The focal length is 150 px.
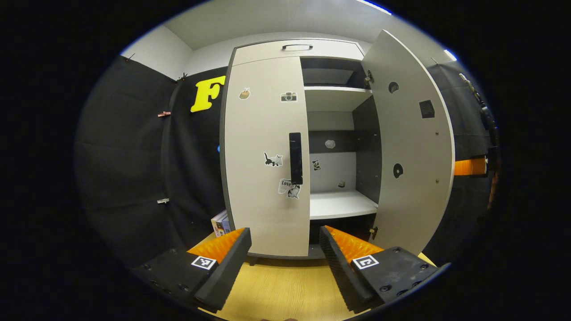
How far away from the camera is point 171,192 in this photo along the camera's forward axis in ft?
2.685

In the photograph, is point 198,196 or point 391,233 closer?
point 391,233

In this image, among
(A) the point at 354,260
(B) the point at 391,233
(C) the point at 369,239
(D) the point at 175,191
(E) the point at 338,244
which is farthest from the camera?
(D) the point at 175,191

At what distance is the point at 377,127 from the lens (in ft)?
1.293

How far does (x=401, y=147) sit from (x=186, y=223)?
1.358m

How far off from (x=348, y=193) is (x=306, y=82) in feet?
2.079

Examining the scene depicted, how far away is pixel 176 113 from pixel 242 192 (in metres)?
0.965

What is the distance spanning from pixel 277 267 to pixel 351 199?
0.473 metres

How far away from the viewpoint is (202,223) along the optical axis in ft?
2.921

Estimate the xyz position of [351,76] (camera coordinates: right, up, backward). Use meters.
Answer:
(0.307, 0.438, -0.481)

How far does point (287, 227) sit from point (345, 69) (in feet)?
2.328

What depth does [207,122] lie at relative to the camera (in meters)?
0.847

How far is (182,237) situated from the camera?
0.804 meters

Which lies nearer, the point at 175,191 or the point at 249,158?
the point at 249,158

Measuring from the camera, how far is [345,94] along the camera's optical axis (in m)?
0.405

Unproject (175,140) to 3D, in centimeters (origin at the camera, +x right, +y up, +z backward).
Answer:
(-80.9, 18.4, -82.8)

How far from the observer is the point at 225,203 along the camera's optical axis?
434 millimetres

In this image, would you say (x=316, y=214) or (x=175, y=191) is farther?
(x=175, y=191)

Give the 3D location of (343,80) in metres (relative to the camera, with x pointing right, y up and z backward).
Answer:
(0.289, 0.450, -0.536)

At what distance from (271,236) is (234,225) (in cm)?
13.8

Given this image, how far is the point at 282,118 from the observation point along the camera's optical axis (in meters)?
0.388

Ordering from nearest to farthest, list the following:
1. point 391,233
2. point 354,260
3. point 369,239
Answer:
point 354,260, point 391,233, point 369,239

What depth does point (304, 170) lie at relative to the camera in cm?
38.4
